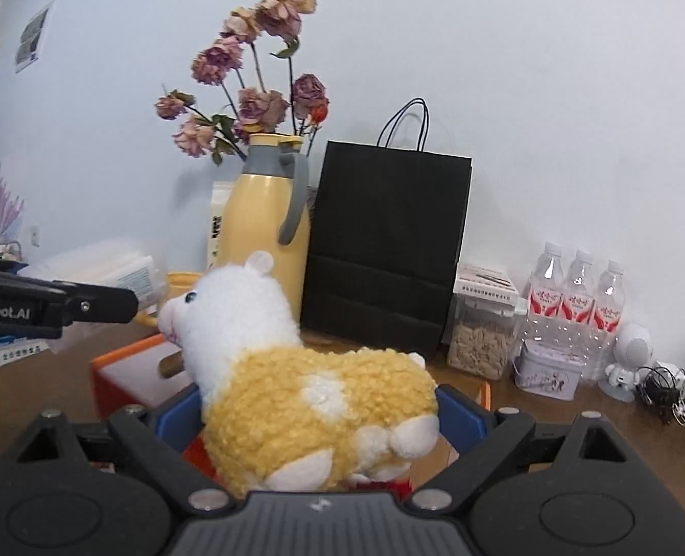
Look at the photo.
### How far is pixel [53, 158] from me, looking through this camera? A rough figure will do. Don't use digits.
Forty-four inches

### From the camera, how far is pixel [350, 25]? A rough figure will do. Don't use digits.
Twenty-six inches

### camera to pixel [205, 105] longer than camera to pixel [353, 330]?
Yes

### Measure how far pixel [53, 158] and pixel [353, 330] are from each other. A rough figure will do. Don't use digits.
Fifty-three inches

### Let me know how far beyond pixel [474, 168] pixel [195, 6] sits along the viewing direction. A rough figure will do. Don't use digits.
Six inches

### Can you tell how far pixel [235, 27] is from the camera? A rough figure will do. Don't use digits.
Twenty inches

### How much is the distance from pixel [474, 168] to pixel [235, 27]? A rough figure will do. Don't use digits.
Nineteen inches

